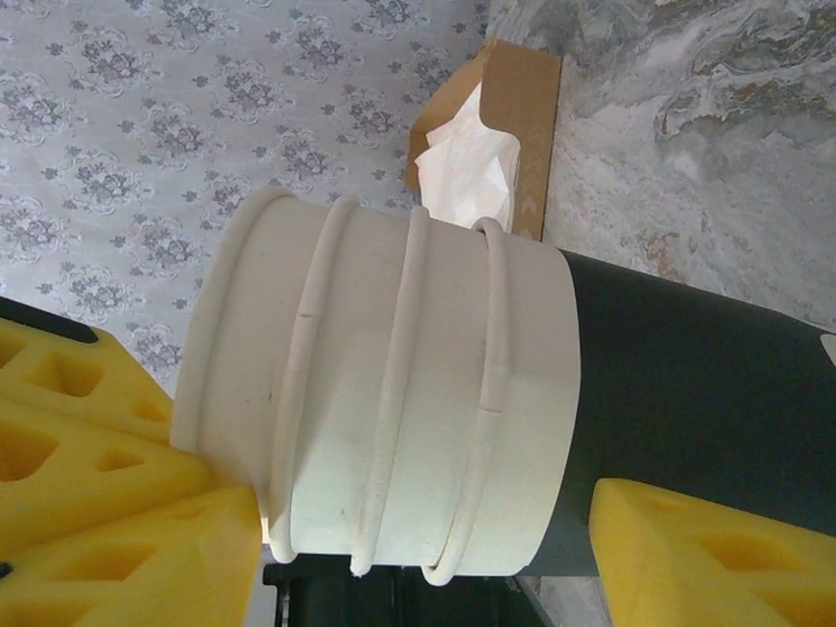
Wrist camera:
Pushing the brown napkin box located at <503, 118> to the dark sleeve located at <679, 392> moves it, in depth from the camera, closer
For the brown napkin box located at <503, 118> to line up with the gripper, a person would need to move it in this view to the left.
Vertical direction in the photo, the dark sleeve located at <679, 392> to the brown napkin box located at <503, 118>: up.
